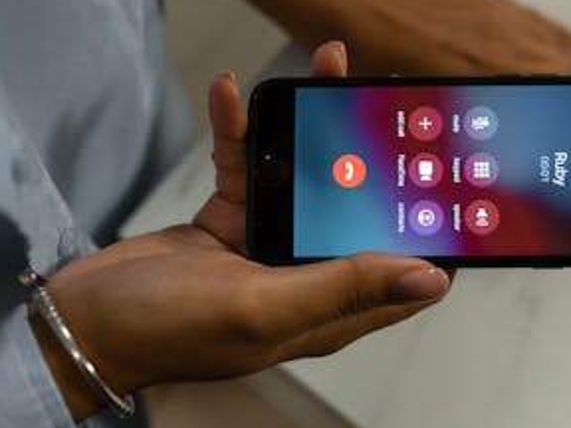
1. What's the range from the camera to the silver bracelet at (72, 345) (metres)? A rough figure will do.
0.50m
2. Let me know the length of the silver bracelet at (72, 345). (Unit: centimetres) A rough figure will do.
6cm
